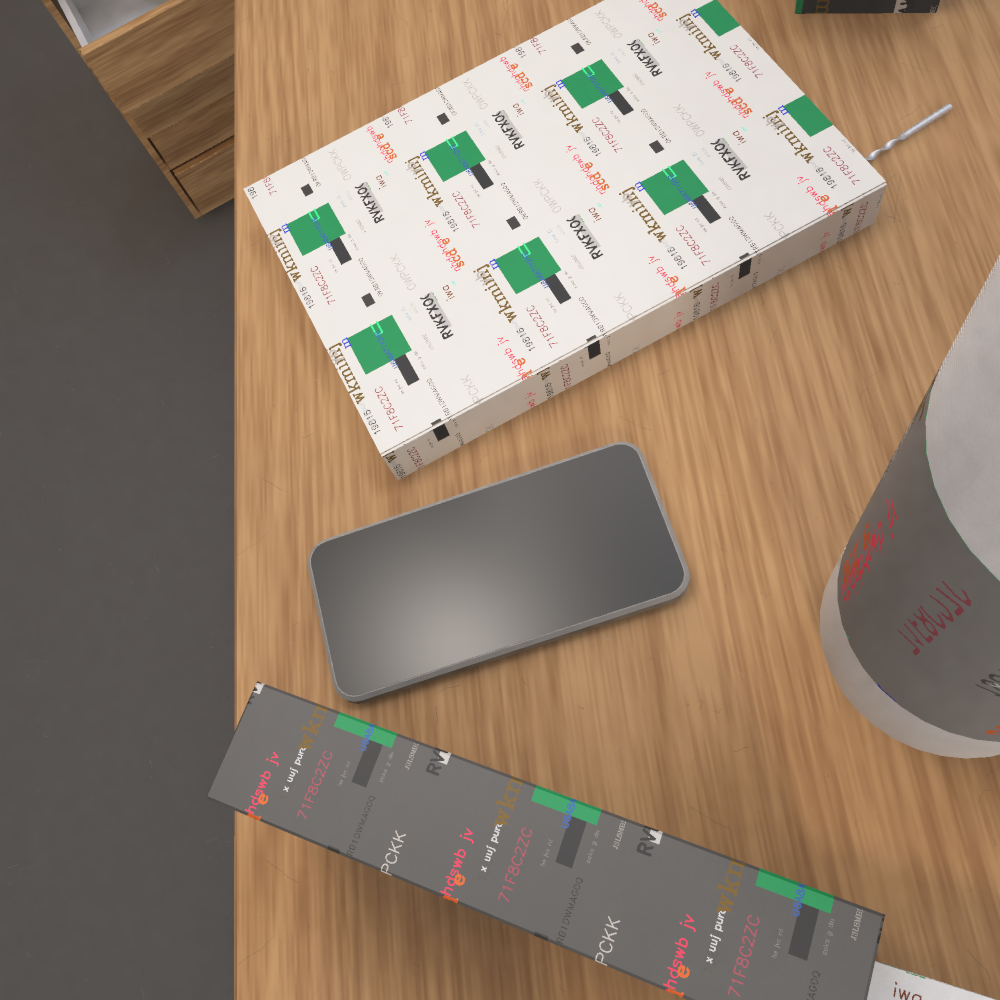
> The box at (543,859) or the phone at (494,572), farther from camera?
phone
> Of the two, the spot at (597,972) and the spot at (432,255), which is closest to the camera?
spot at (597,972)
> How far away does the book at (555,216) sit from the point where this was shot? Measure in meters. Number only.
0.403
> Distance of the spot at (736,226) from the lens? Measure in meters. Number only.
0.386
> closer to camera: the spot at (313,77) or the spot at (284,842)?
spot at (284,842)
